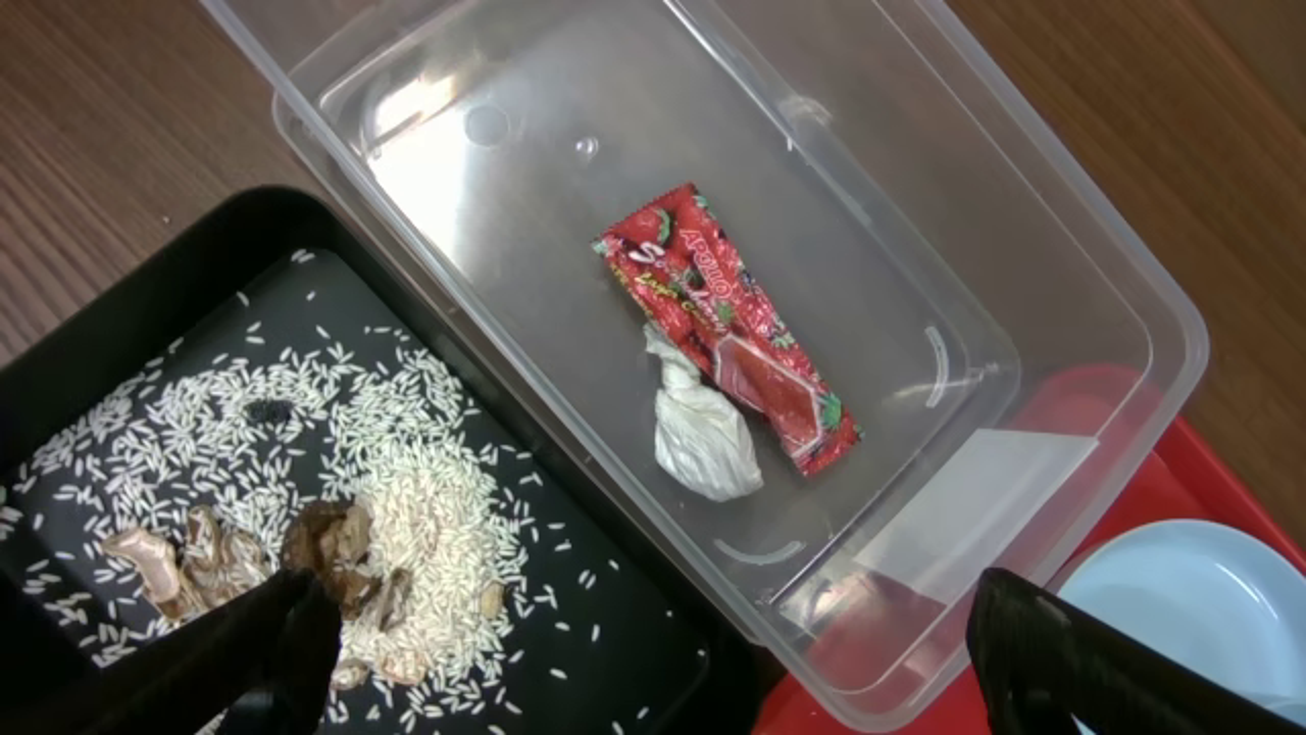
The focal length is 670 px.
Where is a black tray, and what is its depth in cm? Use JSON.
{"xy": [664, 664], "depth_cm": 27.6}
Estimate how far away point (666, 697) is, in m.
0.275
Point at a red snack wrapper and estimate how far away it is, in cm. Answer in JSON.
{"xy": [668, 252], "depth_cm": 28.0}
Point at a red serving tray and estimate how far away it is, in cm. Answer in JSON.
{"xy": [1186, 486], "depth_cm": 33.0}
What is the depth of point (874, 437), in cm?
30.5
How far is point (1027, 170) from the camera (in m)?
0.236
